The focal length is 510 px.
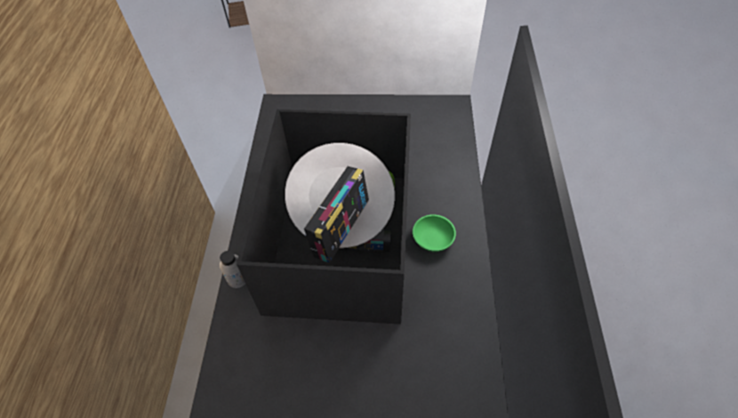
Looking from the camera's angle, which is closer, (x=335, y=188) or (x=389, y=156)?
(x=335, y=188)

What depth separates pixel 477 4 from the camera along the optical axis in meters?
1.31

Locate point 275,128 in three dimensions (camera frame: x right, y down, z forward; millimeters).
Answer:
(-205, -175, 1112)

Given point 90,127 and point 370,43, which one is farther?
point 370,43

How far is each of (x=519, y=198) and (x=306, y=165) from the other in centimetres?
55.0

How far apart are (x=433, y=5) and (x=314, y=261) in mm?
724

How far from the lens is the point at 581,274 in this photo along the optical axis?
88.4cm

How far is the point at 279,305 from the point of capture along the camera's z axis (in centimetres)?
104.0

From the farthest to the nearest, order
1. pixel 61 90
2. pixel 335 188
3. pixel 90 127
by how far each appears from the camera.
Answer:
pixel 90 127 → pixel 61 90 → pixel 335 188

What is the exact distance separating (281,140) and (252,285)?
364 mm

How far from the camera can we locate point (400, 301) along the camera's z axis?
984 mm

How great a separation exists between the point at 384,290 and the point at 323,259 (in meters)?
0.14

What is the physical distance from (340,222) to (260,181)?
0.19 metres

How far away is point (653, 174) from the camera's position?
82.12 inches

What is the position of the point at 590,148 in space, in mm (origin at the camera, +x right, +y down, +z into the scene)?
(946, -260, 2179)

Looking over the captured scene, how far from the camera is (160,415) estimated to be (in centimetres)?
156.2

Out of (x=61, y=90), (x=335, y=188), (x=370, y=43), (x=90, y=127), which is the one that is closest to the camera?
(x=335, y=188)

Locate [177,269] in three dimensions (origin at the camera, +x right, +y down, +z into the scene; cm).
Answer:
(-63.0, 19.7, 167.3)

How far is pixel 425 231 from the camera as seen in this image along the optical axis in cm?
120.0

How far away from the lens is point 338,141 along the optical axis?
1.21 m

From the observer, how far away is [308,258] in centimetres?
116.7

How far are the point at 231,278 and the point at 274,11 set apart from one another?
721 millimetres
